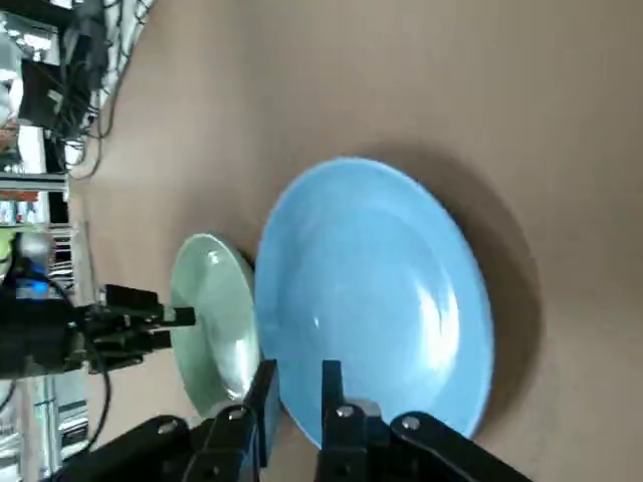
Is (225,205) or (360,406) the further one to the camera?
(225,205)

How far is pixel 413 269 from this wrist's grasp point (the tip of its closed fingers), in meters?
0.11

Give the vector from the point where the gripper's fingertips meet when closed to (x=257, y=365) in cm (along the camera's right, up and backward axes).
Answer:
(-4.7, -5.0, -17.5)

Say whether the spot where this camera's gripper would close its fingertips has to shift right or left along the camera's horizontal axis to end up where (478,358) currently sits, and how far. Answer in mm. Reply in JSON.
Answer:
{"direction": "right", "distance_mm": 86}

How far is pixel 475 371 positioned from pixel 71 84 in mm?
893

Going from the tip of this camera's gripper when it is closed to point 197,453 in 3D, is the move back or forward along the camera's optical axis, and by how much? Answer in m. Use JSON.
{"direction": "back", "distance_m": 0.071}

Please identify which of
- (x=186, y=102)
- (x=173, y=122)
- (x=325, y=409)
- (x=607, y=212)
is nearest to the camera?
(x=325, y=409)

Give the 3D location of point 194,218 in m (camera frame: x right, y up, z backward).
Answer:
(-0.155, 0.029, -0.470)

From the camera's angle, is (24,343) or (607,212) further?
(24,343)

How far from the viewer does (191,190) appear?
474mm

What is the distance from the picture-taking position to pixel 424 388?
227mm

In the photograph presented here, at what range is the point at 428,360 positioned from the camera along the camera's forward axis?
0.23 metres

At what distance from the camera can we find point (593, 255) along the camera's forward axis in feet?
0.55

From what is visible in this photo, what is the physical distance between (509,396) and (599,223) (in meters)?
0.10

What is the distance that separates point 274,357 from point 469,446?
236 mm

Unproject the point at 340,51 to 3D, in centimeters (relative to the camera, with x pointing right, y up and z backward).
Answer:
(1.2, 13.7, -27.7)

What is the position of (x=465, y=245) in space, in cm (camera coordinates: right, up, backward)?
(7.2, -0.1, -19.6)

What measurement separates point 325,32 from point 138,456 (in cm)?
28.9

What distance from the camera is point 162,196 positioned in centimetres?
54.7

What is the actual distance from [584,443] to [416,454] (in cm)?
12.7

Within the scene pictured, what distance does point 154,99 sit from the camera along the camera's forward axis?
22.04 inches

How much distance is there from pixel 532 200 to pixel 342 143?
0.14 meters

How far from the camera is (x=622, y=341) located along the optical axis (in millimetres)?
160

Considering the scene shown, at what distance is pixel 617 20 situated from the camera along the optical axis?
6.23 inches

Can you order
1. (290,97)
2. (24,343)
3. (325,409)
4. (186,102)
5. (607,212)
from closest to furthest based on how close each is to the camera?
1. (325,409)
2. (607,212)
3. (290,97)
4. (24,343)
5. (186,102)

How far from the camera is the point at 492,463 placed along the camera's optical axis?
8.7 cm

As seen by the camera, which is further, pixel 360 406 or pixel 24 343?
pixel 24 343
